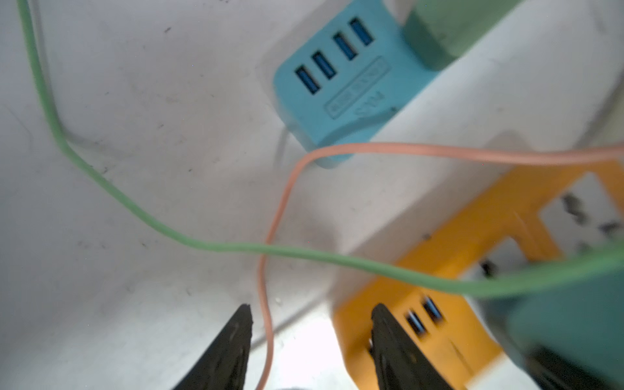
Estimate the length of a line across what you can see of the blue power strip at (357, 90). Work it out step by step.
Real size ≈ 4.7 cm
Endpoints: (311, 38), (385, 122)
Size in the image = √((385 − 311)² + (122 − 38)²) = 112 px
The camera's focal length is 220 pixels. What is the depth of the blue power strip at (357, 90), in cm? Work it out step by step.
Distance from the camera = focal length × real size ÷ size in the image = 220 × 4.7 ÷ 112 = 9.2 cm
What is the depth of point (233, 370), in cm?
7.7
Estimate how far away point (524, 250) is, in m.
0.100
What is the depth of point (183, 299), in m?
0.122
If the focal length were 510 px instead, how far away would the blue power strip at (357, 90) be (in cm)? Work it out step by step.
Distance from the camera = focal length × real size ÷ size in the image = 510 × 4.7 ÷ 112 = 21.4 cm
